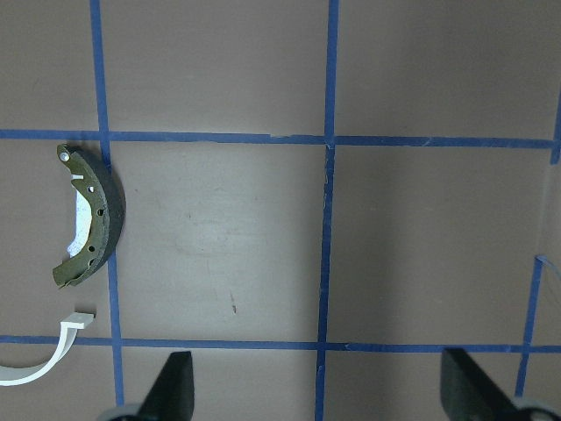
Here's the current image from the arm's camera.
What depth would a depth sensor at the camera report for the surface at (247, 334)? (Unit: cm) Just the number. Answer: 47.4
What depth would a depth sensor at the camera report for the surface at (42, 246)? (Unit: cm) Just the number. Answer: 45.4
What depth would a depth sensor at the camera report for the surface at (270, 352)? (Unit: cm) Just the number. Answer: 47.8
What depth would a depth sensor at the camera report for the surface at (120, 161)? (Unit: cm) Just the number. Answer: 43.5
